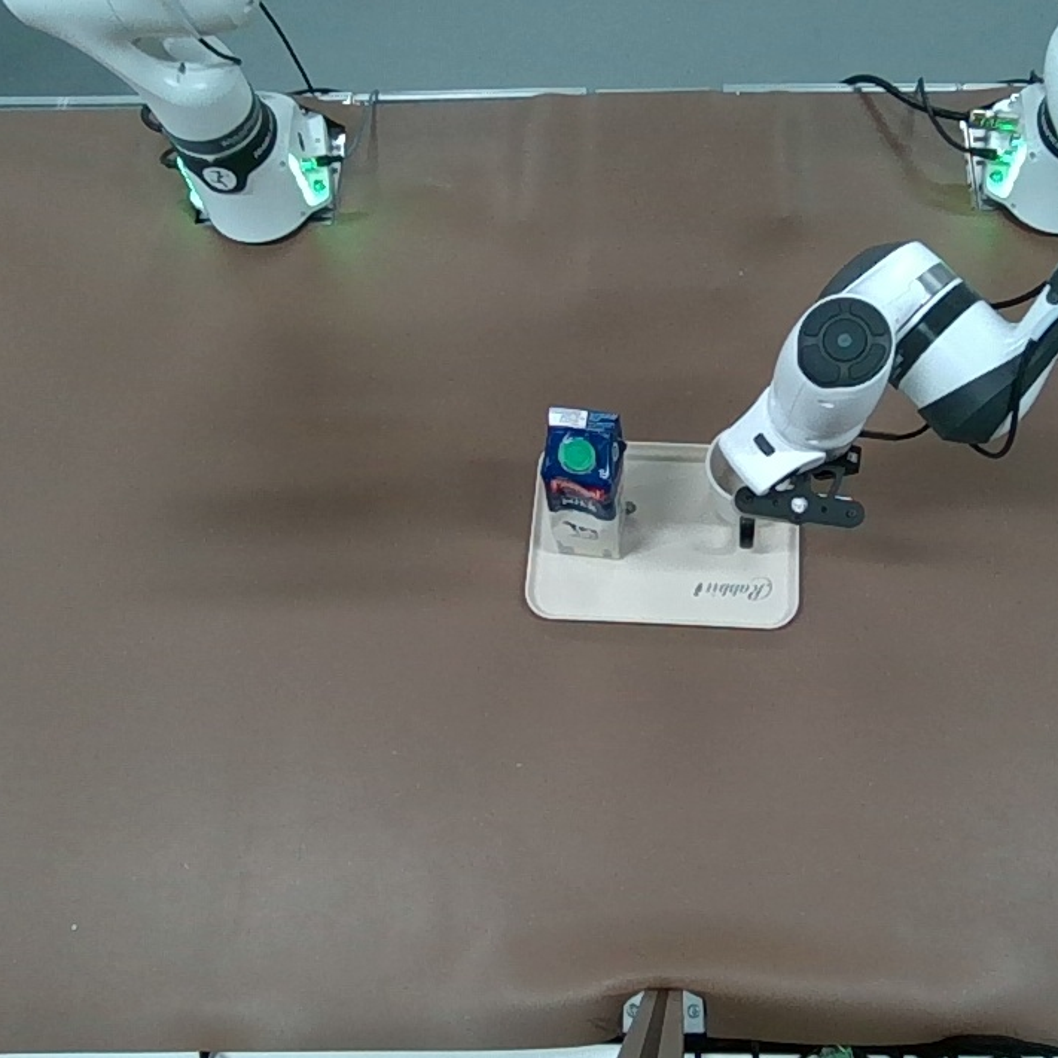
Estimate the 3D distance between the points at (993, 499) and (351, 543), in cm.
74.7
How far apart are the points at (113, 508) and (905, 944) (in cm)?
100.8
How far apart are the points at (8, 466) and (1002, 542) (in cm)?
117.8
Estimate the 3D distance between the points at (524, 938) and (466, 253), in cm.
83.0
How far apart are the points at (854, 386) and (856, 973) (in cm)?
59.2
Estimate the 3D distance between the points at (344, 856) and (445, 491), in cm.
41.6
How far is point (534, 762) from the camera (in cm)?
104.3
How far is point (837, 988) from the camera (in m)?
0.95
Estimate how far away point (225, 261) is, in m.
1.28
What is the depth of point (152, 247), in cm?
127.7
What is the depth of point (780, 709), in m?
1.06
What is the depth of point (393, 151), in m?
1.33
